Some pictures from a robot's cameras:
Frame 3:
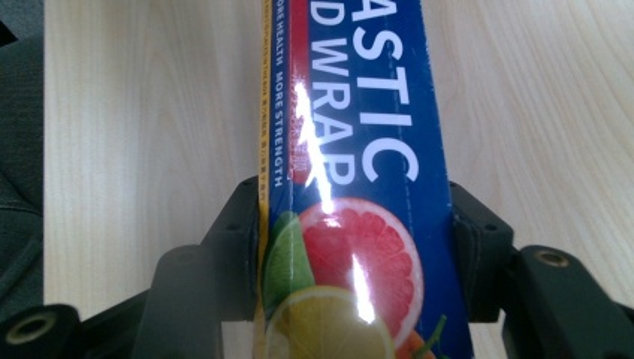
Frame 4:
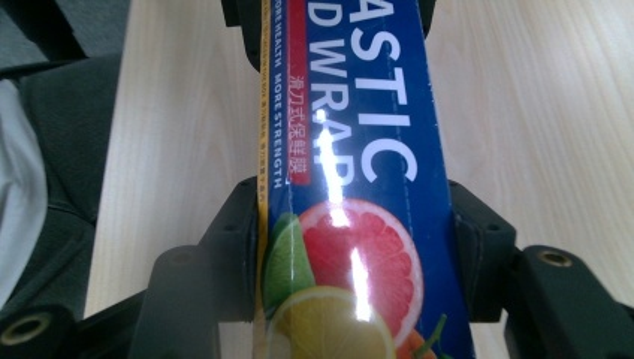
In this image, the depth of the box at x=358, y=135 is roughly 73 mm.
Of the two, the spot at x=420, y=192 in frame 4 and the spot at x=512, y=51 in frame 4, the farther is the spot at x=512, y=51 in frame 4.
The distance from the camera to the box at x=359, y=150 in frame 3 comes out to 70 mm.
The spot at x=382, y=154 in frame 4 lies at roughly 72 mm from the camera.
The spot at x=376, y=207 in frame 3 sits 67 mm from the camera.
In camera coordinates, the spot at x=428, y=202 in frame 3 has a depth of 70 mm.
